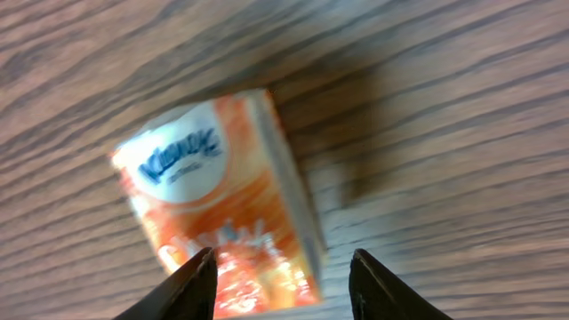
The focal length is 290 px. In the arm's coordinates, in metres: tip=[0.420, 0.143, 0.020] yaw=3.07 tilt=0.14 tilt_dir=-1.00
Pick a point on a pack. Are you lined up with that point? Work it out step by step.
Pack: pixel (222, 200)
Where the gripper would land: (281, 264)
Gap right in the picture ≈ -0.018 m
Gap up in the picture ≈ 0.022 m
Picture right, in the arm's axes = (cos(yaw), sin(yaw)) = (cos(3.07), sin(3.07)) = (-0.997, 0.072)
Picture up, in the arm's axes = (-sin(yaw), cos(yaw)) = (-0.072, -0.997)
Move = gap right * picture right + gap up * picture up = -0.018 * (-0.997, 0.072) + 0.022 * (-0.072, -0.997) = (0.016, -0.023) m
New position = tip + move = (0.420, 0.143) + (0.016, -0.023) = (0.436, 0.120) m
Length of the move = sqrt(0.016^2 + (-0.023)^2) = 0.028 m
Lined up (within 0.02 m)? 0.028 >= 0.02, so no
